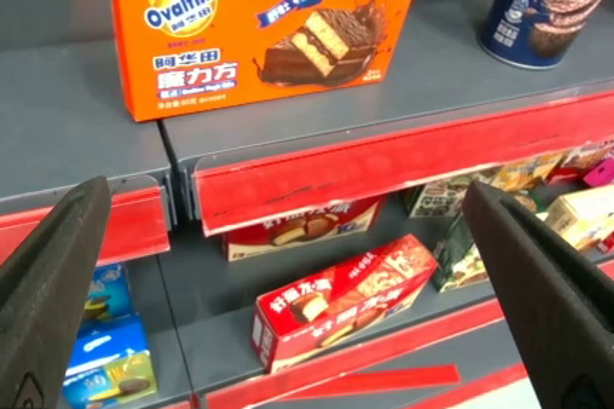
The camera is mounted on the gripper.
Prompt: To push the dark blue cracker box at (108, 379) out of the shot without it ever being centred, should the camera turn left or right?
[a] left
[b] right
Response: [b] right

Prompt: The dark blue cracker box at (108, 379) lands on which side, right or left, if the image is flipped side-to-side?
[a] left
[b] right
Response: [b] right

